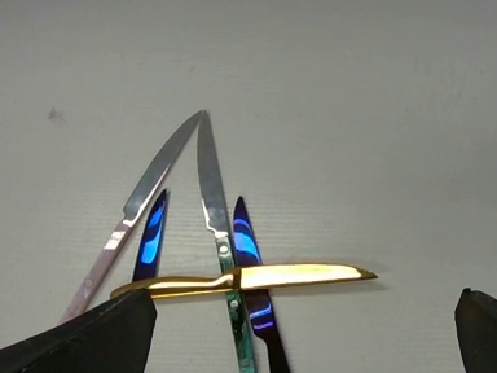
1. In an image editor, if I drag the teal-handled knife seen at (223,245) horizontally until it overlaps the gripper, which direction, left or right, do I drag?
right
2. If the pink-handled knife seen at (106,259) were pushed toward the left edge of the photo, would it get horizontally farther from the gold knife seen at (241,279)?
yes
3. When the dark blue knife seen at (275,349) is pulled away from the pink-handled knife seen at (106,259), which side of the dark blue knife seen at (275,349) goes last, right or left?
left
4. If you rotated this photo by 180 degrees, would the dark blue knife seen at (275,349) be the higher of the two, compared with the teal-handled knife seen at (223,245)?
yes
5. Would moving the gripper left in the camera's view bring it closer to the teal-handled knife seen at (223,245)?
yes
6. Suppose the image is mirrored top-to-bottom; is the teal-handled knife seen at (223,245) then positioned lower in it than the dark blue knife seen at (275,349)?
yes
